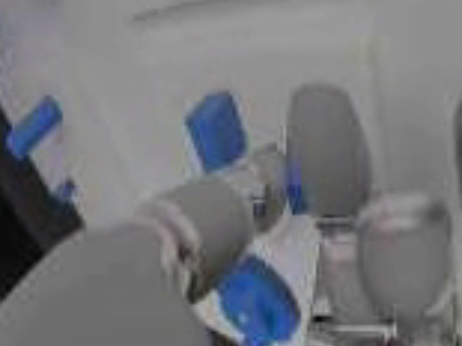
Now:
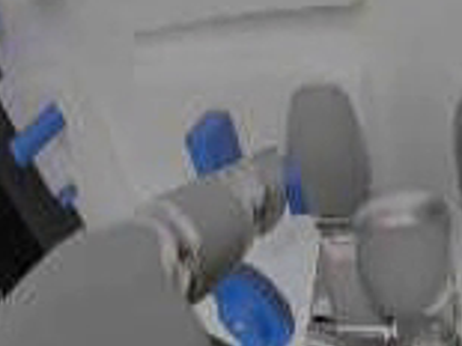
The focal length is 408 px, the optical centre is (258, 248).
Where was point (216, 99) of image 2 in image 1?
[217, 81]
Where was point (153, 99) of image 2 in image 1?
[152, 85]
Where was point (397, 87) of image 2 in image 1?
[405, 61]
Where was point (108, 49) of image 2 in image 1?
[106, 35]
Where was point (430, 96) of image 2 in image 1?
[439, 69]
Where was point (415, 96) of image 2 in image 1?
[424, 70]
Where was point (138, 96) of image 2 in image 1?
[137, 83]
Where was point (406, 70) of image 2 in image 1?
[415, 42]
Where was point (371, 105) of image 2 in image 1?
[378, 80]
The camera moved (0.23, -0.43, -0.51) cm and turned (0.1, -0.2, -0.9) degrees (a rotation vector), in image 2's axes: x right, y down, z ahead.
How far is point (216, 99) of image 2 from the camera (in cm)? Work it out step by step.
In image 1: (217, 81)
Lens distortion: too large to triangulate
Depth by eye ≈ 15.6 cm
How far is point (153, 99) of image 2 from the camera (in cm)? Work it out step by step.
In image 1: (152, 85)
Lens distortion: too large to triangulate
Depth by eye ≈ 18.5 cm
